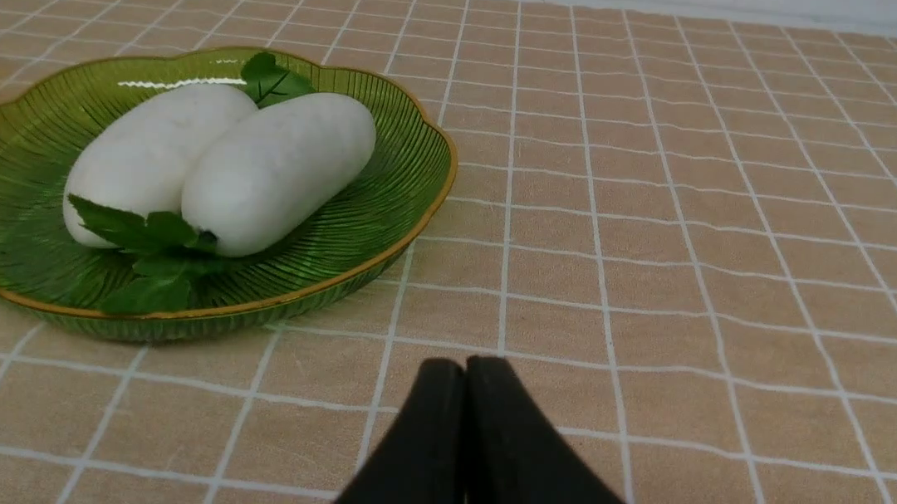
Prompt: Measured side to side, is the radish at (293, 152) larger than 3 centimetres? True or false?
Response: True

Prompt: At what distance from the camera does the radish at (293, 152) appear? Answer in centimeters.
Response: The camera is separated from the radish at (293, 152) by 32.9 centimetres.

